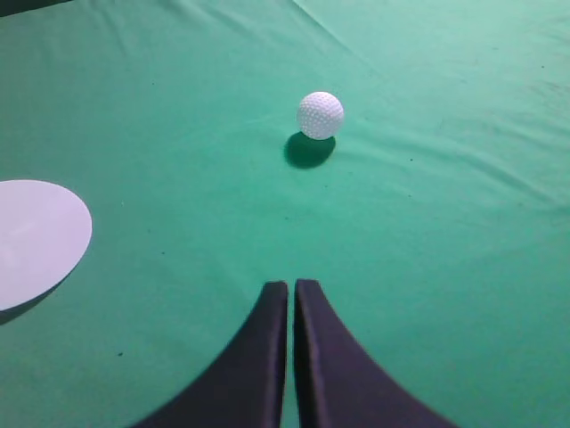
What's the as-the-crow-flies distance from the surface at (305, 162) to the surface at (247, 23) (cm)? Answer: Around 26.1 cm.
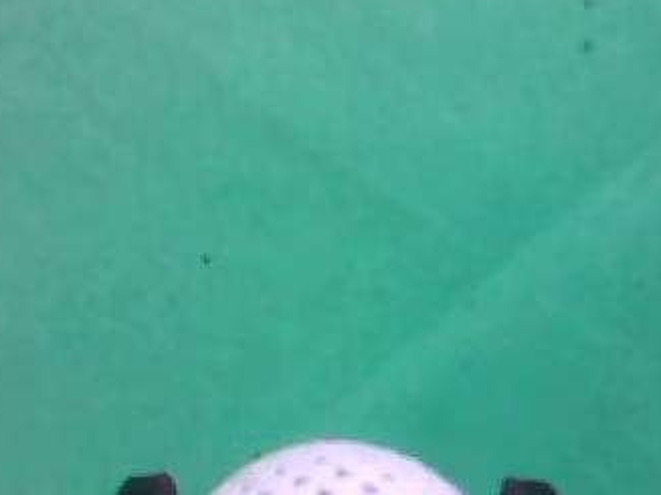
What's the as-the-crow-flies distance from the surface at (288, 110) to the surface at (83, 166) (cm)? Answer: Around 3.0 cm.
